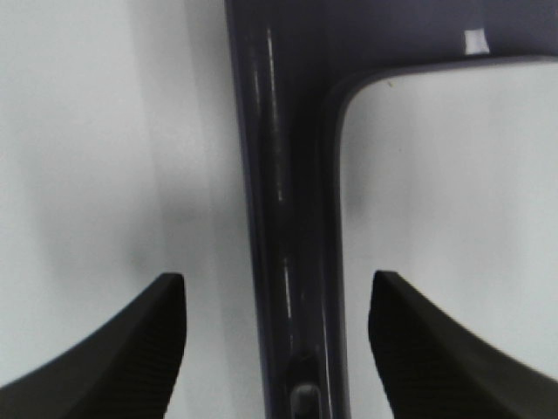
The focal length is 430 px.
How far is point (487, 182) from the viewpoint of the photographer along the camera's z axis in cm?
16.0

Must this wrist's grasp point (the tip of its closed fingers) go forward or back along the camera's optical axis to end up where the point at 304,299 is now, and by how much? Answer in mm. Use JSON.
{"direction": "forward", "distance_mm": 35}

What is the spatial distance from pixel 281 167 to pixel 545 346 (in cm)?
13.3

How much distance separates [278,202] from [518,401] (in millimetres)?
96

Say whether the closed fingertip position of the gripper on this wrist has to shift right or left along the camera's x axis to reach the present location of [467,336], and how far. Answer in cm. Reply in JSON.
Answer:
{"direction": "right", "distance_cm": 3.8}

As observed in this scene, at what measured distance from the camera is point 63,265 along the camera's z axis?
0.153m

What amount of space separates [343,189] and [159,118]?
0.228 ft

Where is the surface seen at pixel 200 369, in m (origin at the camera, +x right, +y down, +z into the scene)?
(-0.029, 0.068, 0.166)

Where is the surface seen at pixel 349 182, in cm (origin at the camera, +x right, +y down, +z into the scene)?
(2.6, -0.3, 15.6)

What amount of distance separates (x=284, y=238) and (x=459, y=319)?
0.079 meters

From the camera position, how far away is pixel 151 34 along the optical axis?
141 millimetres

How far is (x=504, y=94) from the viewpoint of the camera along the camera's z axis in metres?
0.154

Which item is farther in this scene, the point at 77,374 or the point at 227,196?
the point at 227,196

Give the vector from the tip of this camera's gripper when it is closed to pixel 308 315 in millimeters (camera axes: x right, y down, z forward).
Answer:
(11, 14, 36)

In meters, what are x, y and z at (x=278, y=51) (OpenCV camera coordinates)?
(0.000, -0.045, 0.141)

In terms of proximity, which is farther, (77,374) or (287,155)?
(287,155)

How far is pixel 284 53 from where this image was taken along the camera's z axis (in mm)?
141

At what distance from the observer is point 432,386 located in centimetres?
8.2

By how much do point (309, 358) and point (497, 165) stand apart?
99mm

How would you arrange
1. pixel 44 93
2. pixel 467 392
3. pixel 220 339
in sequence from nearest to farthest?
pixel 467 392 → pixel 44 93 → pixel 220 339

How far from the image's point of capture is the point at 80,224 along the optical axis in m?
0.151

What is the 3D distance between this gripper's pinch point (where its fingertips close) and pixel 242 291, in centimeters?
4.3

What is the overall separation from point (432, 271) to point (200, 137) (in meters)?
0.100

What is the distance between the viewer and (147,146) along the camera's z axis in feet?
0.486

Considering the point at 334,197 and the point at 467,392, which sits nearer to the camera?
the point at 467,392

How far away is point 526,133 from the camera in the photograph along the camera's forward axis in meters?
0.158

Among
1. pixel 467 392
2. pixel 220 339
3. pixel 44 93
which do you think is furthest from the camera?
pixel 220 339
